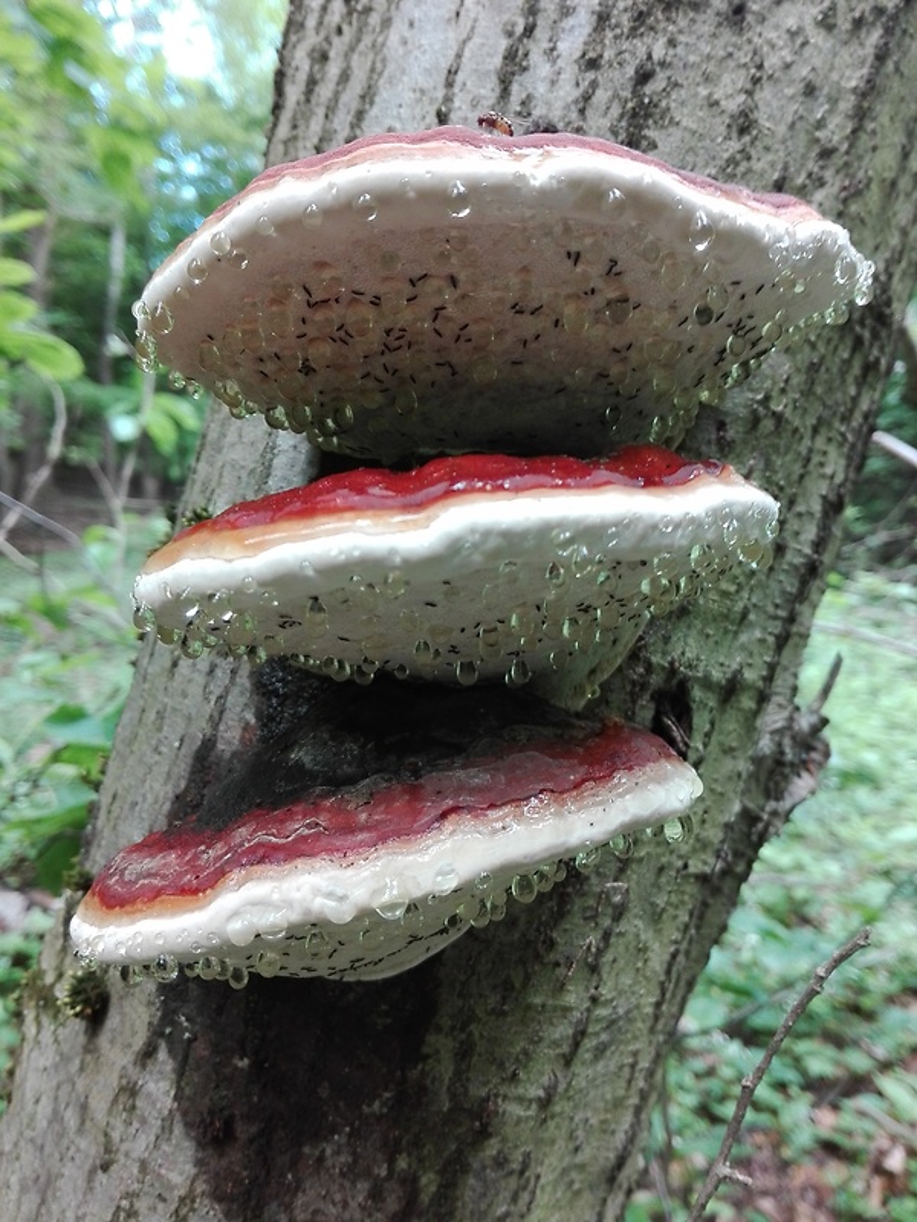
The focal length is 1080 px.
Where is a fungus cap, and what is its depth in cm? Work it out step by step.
Pixel: (489, 292)
Endpoints: (135, 310), (868, 280)
Span in pixels = √((868 − 135)² + (310 − 280)²) = 734 px
Physical span ≈ 17.6 cm
Distance from the camera = focal length × physical span ÷ span in pixels = 1080 × 17.6 ÷ 734 = 25.9 cm
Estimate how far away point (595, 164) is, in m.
0.213
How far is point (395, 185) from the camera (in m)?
0.214
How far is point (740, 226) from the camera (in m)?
0.231
